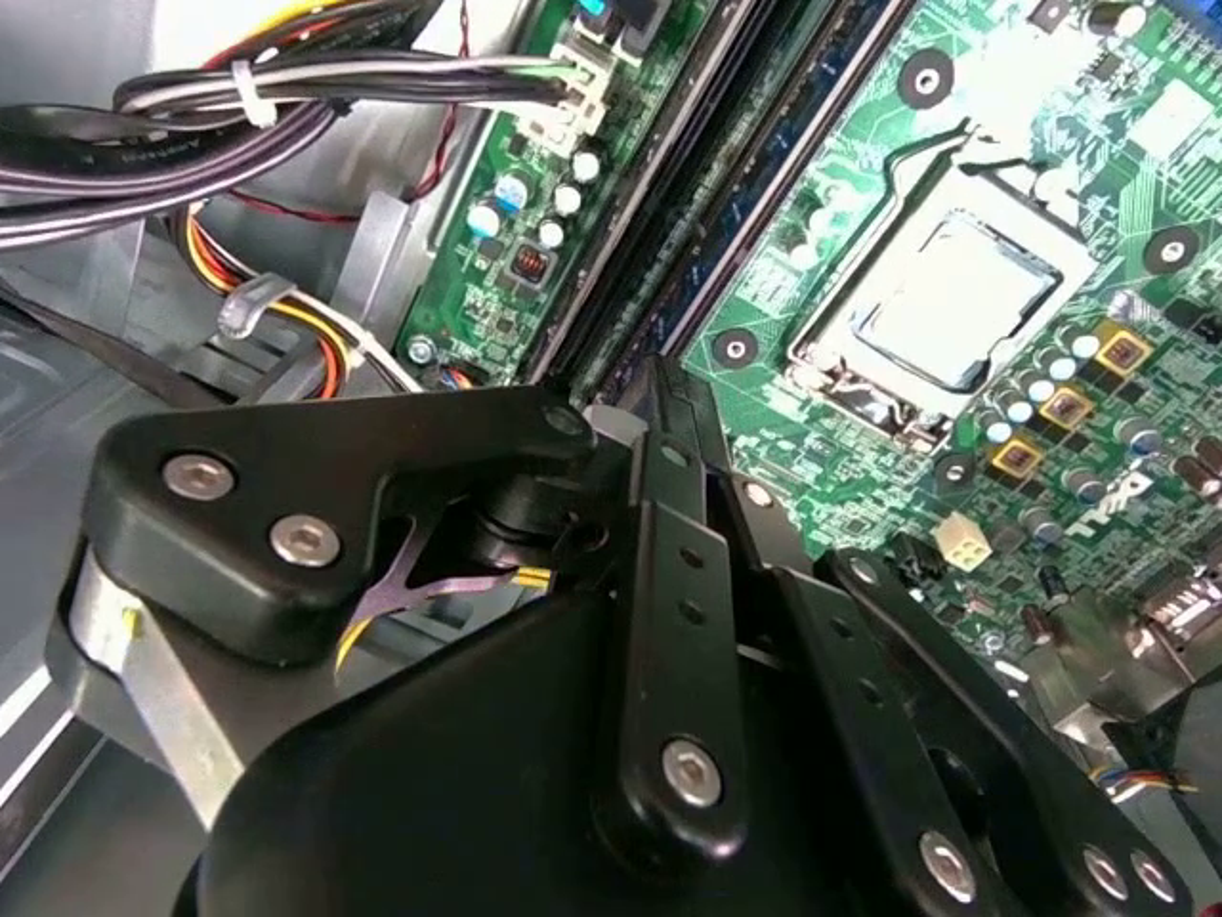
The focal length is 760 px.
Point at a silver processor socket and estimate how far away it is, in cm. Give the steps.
Pixel: (949, 295)
Edge pixels: (878, 427), (1022, 162)
Size in pixels = sqrt((1022 - 878)^2 + (427 - 162)^2) = 302 px
True size ≈ 7.3 cm
Distance from the camera = focal length * true size / size in pixels = 760 * 7.3 / 302 = 18.4 cm
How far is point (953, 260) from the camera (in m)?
0.180
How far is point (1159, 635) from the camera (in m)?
0.234
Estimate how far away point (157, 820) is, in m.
0.187
